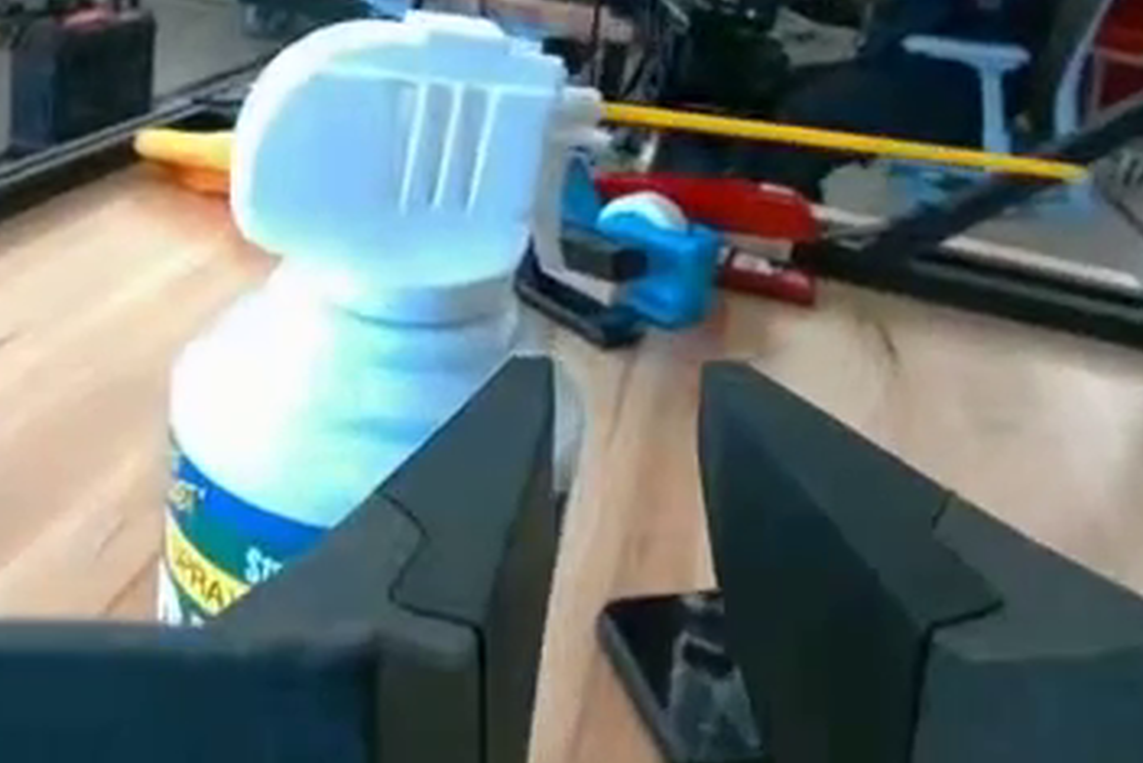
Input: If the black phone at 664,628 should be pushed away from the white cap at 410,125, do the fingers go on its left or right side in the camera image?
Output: Left
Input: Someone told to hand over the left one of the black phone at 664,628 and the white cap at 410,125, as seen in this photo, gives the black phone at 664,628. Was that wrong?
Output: Yes
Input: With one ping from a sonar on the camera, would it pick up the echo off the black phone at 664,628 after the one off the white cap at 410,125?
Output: Yes
